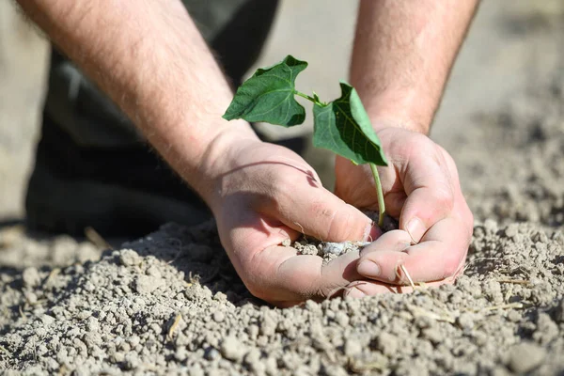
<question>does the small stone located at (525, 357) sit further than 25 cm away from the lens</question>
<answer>Yes.</answer>
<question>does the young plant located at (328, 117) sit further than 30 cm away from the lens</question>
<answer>Yes.</answer>
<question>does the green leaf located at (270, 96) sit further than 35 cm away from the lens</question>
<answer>Yes.</answer>
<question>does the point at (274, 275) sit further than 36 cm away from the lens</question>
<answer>Yes.</answer>
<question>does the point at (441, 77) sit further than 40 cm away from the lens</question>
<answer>Yes.</answer>
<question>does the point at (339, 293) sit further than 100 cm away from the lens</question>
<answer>No.</answer>
